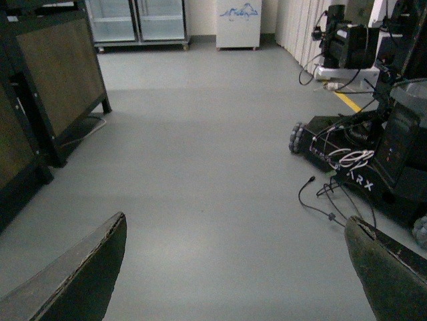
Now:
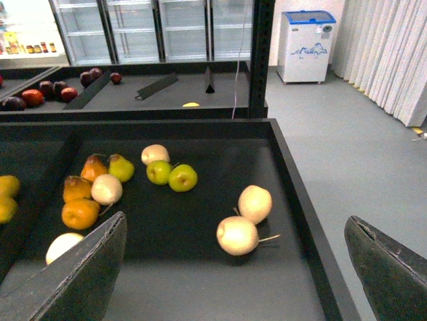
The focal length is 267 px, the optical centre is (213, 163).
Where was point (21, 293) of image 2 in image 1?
on the gripper
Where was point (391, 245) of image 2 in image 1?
on the gripper
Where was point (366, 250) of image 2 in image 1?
on the gripper
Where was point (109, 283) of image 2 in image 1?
on the gripper
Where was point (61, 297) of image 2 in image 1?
on the gripper
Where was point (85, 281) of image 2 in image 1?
on the gripper
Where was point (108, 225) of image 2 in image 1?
on the gripper
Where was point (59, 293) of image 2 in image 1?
on the gripper
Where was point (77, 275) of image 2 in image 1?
on the gripper
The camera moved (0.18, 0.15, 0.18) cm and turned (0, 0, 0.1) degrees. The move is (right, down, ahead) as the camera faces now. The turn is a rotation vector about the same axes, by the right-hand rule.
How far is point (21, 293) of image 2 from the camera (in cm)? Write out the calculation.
Same point in image 1: it moves with the camera, so can't triangulate
Depth by eye ≈ 6.2 cm
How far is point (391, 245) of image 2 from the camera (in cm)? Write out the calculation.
Same point in image 1: it moves with the camera, so can't triangulate
Depth by eye ≈ 8.0 cm
